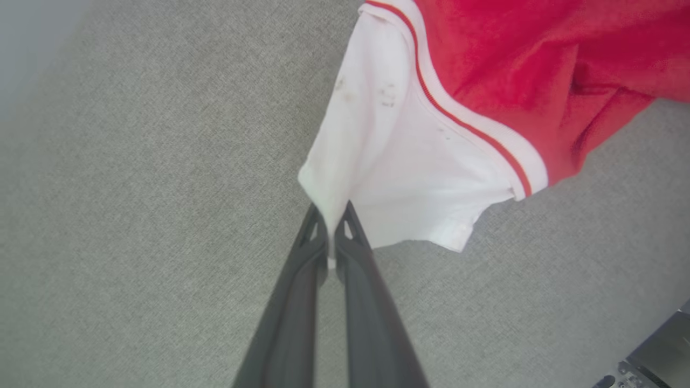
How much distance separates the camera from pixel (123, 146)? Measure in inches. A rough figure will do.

About 7 inches.

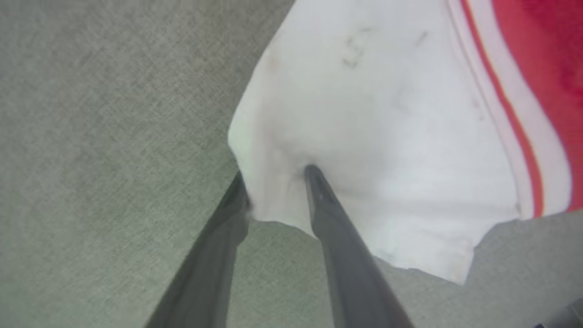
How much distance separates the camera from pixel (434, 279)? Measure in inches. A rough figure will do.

About 5 inches.

